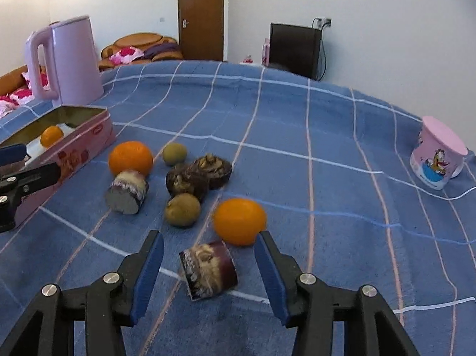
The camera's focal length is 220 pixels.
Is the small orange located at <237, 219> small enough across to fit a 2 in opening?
yes
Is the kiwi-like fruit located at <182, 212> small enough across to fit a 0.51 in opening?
no
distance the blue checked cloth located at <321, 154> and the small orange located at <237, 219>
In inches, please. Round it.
7 in
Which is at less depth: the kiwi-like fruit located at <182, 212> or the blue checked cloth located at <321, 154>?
the kiwi-like fruit
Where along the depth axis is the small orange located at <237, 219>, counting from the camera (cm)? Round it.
15 cm
